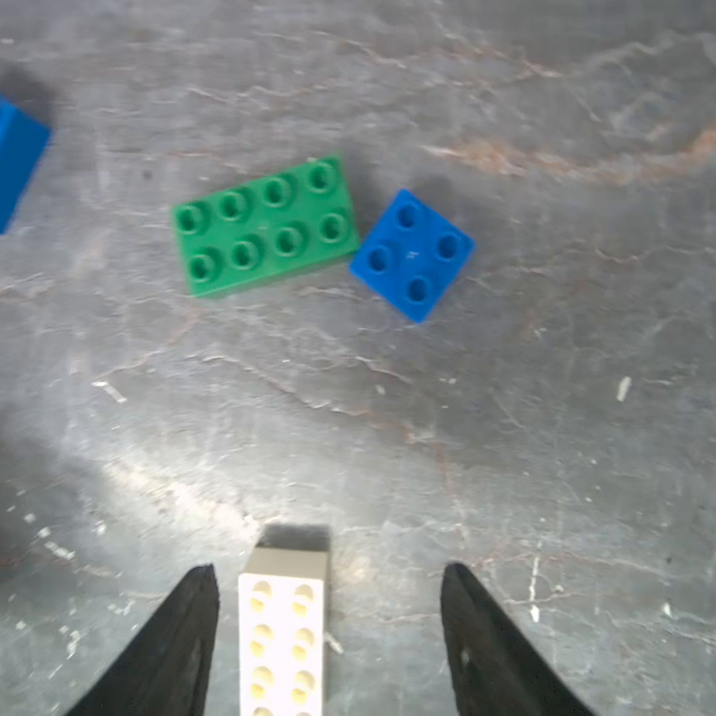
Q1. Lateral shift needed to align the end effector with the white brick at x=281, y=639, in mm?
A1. 18 mm to the left

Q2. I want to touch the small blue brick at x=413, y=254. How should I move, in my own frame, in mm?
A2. 28 mm to the right / 56 mm up / 74 mm forward

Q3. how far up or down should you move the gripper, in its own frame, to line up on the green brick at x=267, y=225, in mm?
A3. 63 mm up

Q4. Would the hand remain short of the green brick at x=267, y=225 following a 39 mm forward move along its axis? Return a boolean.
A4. true

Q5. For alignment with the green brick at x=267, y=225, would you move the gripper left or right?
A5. left

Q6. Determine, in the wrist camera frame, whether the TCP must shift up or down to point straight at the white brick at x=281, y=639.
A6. down

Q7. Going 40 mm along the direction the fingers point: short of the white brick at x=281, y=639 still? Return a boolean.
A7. false

